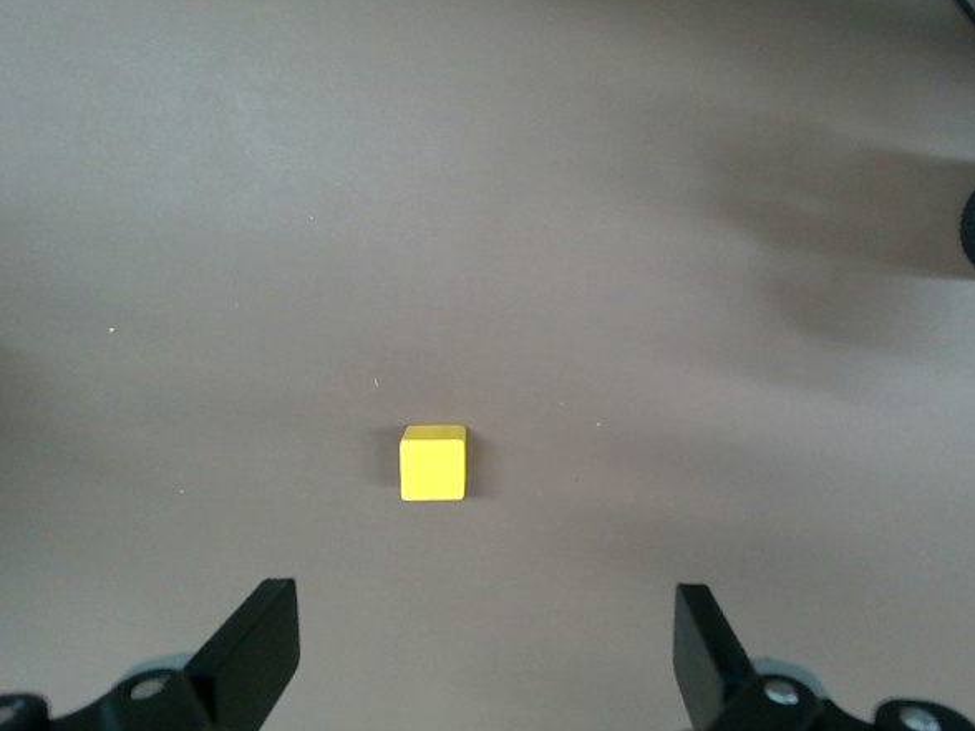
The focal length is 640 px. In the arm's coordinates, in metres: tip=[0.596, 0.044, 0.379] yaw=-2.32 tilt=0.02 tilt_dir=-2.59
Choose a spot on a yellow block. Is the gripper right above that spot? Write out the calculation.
Yellow block: pixel (433, 463)
Where the gripper would land: (507, 381)
Error right in the picture ≈ -0.058 m
Error up in the picture ≈ -0.057 m
Picture right, in the arm's axes = (cos(yaw), sin(yaw)) = (cos(-2.32), sin(-2.32)) = (-0.681, -0.732)
Picture up, in the arm's axes = (-sin(yaw), cos(yaw)) = (0.732, -0.681)
Move = error right · picture right + error up · picture up = -0.058 · (-0.681, -0.732) + (-0.057) · (0.732, -0.681) = (-0.002, 0.081) m
Target = tip + move = (0.596, 0.044) + (-0.002, 0.081) = (0.594, 0.125) m
Distance to move = √((-0.002)² + 0.081²) = 0.081 m
Lined up (within 0.02 m)? 0.081 ≥ 0.02, so no
